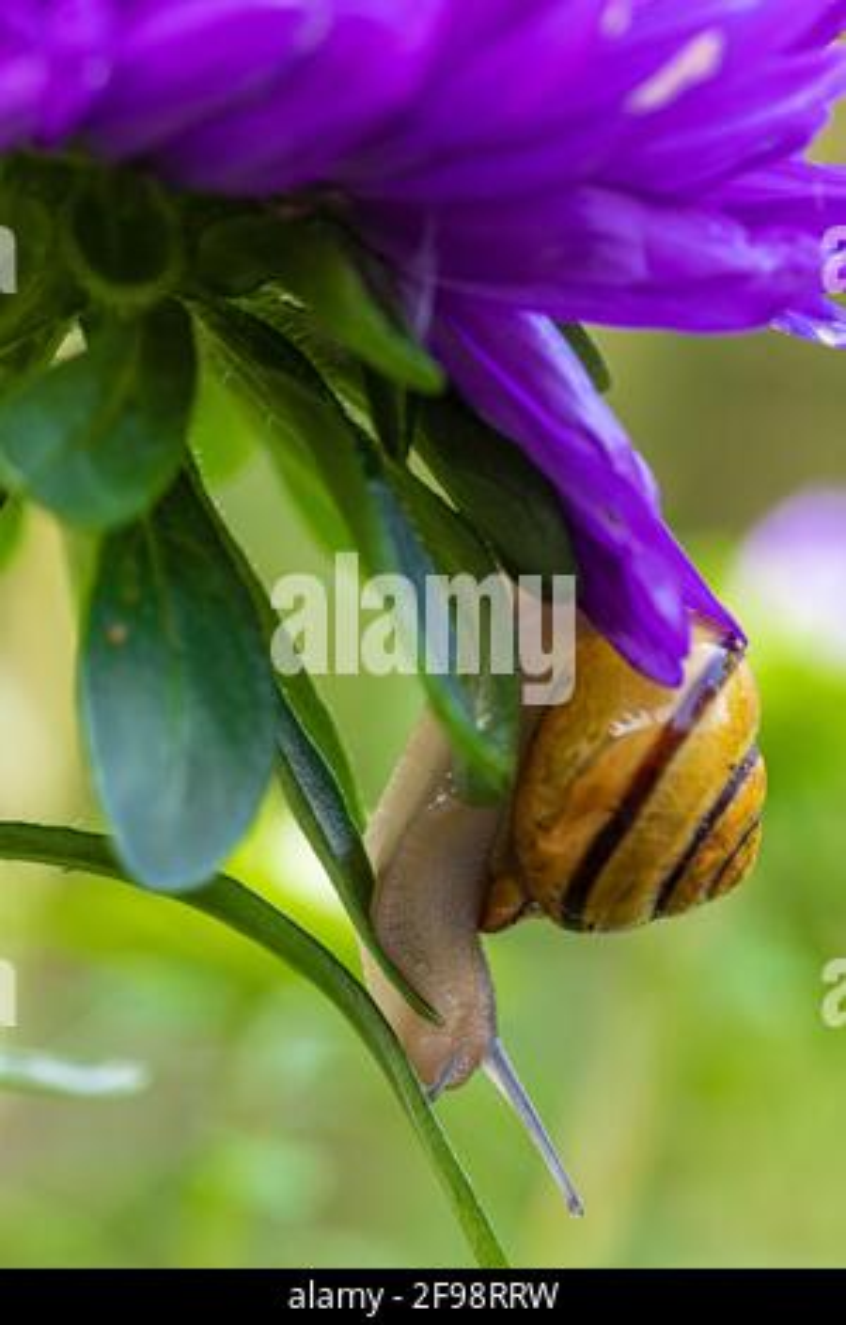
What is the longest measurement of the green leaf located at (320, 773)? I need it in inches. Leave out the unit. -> 1.4
